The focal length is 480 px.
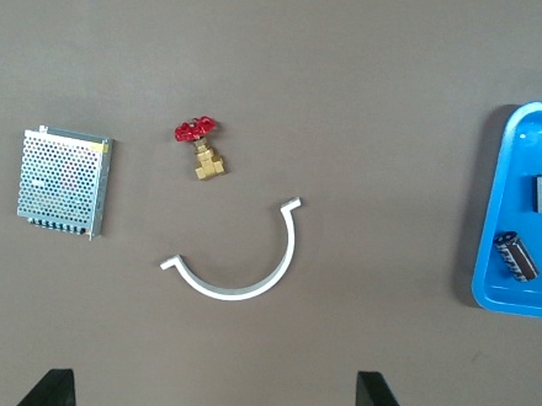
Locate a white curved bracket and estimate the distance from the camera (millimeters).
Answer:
[242,294], 619 millimeters

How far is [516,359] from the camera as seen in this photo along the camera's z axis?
2.170ft

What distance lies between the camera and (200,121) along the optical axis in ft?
1.891

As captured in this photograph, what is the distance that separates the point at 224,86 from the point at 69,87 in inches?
7.87

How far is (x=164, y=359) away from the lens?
2.154ft

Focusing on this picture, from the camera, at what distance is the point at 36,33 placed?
1.941ft

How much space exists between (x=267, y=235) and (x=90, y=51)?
0.327 metres

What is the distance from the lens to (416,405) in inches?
26.36

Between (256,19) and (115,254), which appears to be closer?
(256,19)

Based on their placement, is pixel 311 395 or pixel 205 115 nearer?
pixel 205 115

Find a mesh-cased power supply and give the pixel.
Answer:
(64,182)

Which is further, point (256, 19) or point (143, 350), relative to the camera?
point (143, 350)

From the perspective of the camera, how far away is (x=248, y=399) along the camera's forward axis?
2.185 feet

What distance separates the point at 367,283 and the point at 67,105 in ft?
1.504

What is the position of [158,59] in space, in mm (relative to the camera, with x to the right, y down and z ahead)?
(-142, -180, 598)

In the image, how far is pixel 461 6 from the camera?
59.4 centimetres

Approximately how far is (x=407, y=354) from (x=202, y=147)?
0.395m

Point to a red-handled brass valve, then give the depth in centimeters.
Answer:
[203, 145], 59.0 centimeters

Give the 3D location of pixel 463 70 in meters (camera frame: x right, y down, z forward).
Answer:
(0.237, -0.163, 0.605)

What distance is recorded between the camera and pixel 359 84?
60.6cm
